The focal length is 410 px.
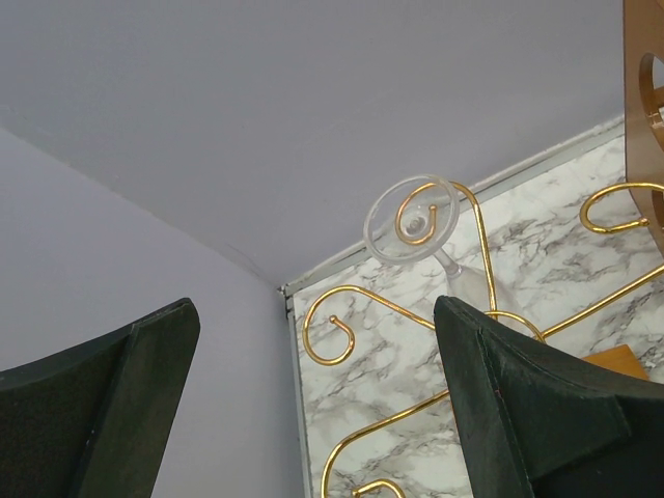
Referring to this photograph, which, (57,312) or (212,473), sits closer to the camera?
(57,312)

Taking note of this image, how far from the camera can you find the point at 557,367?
81 mm

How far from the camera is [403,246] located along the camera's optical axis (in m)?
0.28

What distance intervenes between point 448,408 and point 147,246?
47.6cm

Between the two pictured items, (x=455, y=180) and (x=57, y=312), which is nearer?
(x=57, y=312)

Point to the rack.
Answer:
(311, 311)

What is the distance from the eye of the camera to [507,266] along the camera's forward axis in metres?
0.58

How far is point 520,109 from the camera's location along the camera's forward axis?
0.58 metres

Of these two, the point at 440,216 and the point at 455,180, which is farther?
the point at 455,180

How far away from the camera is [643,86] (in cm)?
37.6

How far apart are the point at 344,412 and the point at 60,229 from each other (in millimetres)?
454

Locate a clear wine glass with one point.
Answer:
[413, 219]

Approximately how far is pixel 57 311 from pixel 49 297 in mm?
18

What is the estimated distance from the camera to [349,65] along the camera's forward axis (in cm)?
49.3

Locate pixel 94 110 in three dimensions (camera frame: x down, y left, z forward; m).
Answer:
(-0.172, 0.288, 0.481)

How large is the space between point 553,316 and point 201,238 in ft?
1.79

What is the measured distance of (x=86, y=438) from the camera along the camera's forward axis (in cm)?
8.1

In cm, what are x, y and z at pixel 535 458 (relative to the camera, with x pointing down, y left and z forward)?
(3.9, -3.8, 7.7)

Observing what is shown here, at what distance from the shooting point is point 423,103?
55.0 centimetres
